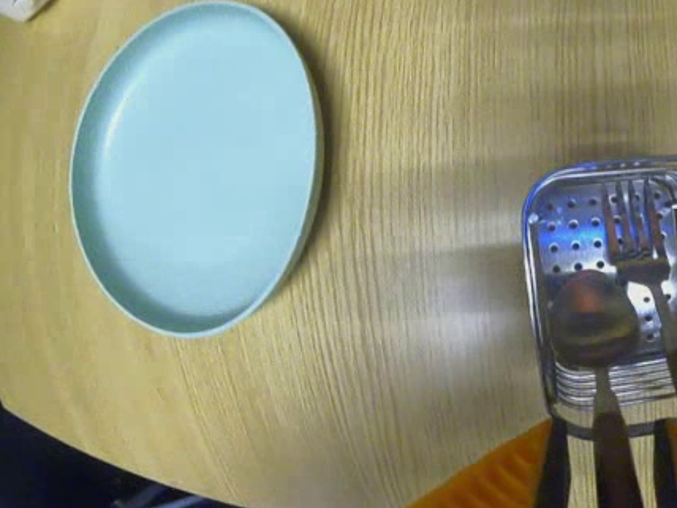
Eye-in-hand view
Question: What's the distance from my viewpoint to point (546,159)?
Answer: Approximately 25 centimeters.

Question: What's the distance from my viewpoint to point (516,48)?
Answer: Approximately 25 centimeters.

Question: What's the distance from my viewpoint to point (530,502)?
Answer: Approximately 10 centimeters.

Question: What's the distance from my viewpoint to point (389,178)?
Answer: Approximately 28 centimeters.

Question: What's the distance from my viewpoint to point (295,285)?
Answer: Approximately 31 centimeters.

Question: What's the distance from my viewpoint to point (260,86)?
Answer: Approximately 30 centimeters.

